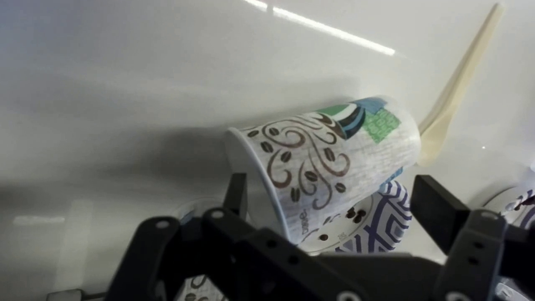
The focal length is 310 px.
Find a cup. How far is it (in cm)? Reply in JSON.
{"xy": [318, 158], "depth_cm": 16.9}
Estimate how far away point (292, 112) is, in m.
0.226
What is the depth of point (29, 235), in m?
0.207
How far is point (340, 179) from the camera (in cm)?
17.2
